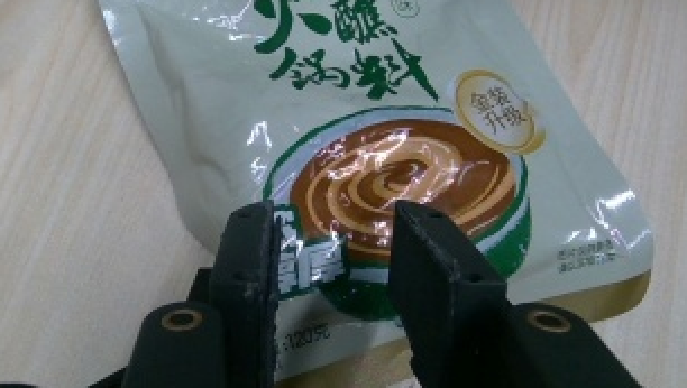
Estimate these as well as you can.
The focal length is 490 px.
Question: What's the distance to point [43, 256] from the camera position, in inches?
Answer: 4.7 inches.

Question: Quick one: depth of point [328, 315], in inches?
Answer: 4.2 inches.

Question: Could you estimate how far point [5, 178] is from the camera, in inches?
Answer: 5.0 inches.

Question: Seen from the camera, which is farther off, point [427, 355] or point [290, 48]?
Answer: Point [290, 48].

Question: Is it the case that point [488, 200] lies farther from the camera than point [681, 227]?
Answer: No.

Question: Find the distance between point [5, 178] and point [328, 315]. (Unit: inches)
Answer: 3.9 inches.

